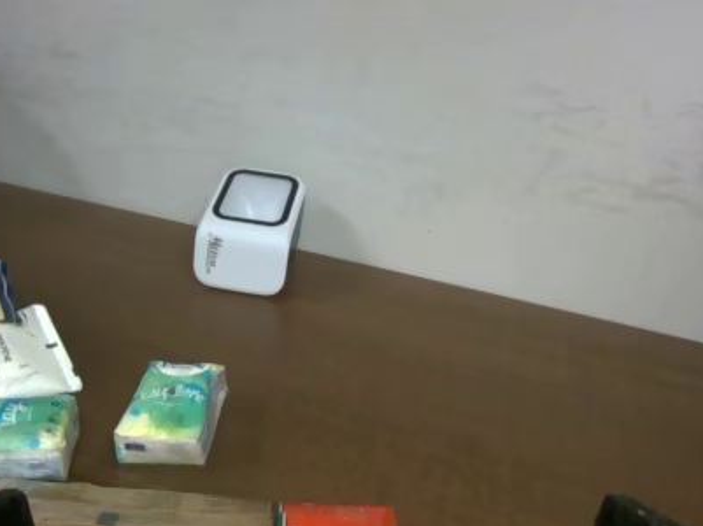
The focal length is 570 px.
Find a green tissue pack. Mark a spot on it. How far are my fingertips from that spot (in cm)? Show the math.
Where the fingertips would meet: pixel (309, 522), depth ≈ 9.5 cm
Green tissue pack: pixel (169, 421), depth ≈ 33.3 cm
Ahead = object depth - fingertip depth = 33.3 - 9.5 = 23.8 cm
Right of the fingertips ≈ -8.2 cm
Down from the fingertips ≈ 2.8 cm
Total distance = √(ahead² + right² + down²) = √(23.8² + (-8.2)² + 2.8²) = 25.3 cm
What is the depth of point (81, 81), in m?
0.671
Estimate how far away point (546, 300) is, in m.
0.607
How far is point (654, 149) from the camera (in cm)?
51.8
